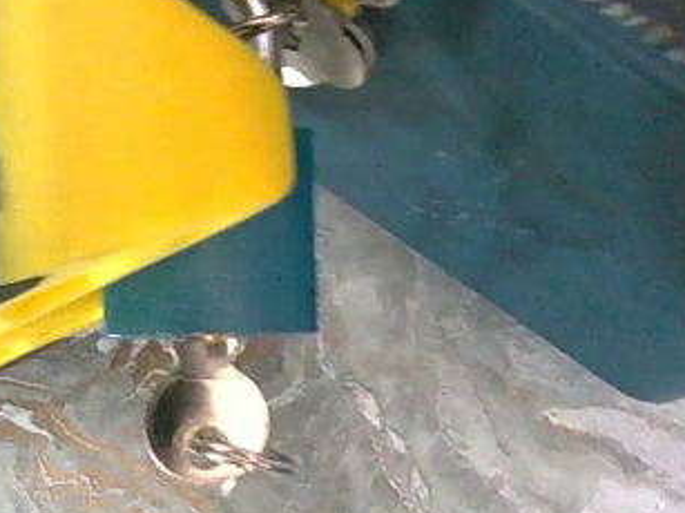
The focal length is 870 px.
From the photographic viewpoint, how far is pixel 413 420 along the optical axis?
0.166m

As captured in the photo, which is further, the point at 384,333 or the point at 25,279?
the point at 384,333

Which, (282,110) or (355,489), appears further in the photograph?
(355,489)

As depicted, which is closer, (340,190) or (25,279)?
(25,279)

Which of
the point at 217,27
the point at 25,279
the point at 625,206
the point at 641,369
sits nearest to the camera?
the point at 25,279

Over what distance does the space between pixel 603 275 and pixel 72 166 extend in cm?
8.6

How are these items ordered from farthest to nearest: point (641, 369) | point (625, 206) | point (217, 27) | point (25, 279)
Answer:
1. point (641, 369)
2. point (625, 206)
3. point (217, 27)
4. point (25, 279)

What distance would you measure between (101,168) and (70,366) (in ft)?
0.319

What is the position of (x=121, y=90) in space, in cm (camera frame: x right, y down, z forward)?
(-2.0, -1.5, 7.8)

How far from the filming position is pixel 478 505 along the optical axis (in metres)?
0.164

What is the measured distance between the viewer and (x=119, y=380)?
0.533ft

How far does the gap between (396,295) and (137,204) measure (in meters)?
0.099

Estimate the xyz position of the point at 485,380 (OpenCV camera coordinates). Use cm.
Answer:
(2.7, 2.4, 16.9)

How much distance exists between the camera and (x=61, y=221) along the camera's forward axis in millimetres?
71

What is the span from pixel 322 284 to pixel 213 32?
0.087 m

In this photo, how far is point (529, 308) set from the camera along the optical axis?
0.158 m

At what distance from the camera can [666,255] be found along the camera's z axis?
0.117 metres

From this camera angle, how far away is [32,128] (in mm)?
71

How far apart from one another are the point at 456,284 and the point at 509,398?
0.024 metres

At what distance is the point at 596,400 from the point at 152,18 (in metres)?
0.121

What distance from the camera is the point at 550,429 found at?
0.552ft

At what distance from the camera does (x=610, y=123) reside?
102 millimetres

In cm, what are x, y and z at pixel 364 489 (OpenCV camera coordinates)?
(0.4, 4.4, 16.3)
